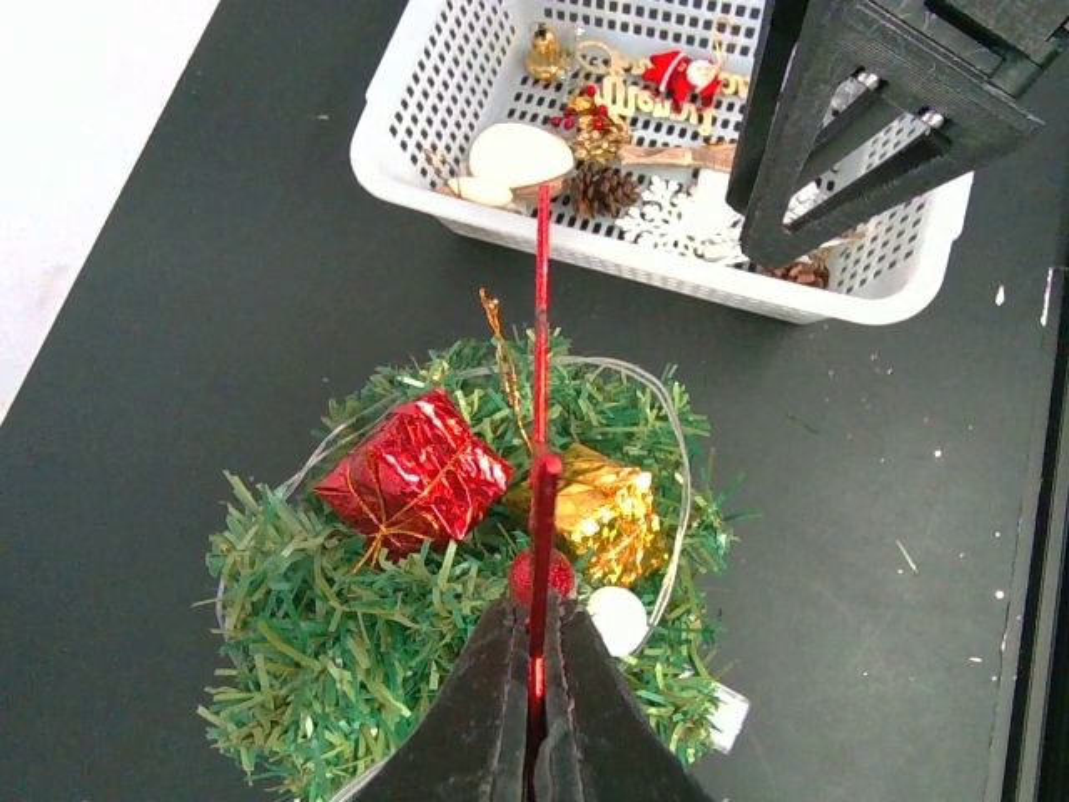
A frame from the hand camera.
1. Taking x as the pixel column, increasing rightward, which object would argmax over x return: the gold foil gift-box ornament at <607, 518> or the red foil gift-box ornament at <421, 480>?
the gold foil gift-box ornament
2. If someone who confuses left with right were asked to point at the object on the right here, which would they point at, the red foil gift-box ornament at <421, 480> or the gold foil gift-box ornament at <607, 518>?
the red foil gift-box ornament
